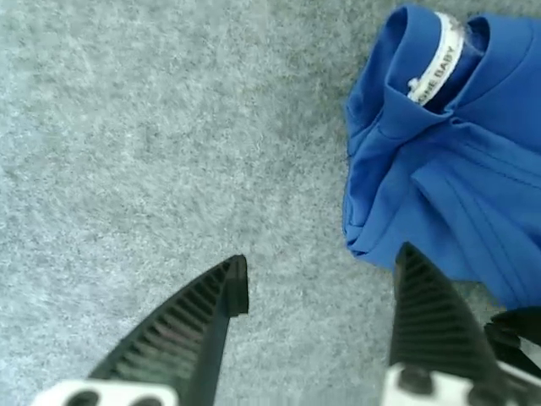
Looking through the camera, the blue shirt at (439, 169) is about 178 mm away.
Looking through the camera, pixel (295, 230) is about 210 mm away.
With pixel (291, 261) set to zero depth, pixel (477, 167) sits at -37 mm.
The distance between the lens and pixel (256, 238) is 210 mm.
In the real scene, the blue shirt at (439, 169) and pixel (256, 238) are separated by 99 mm, point to point.
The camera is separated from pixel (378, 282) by 217 mm.
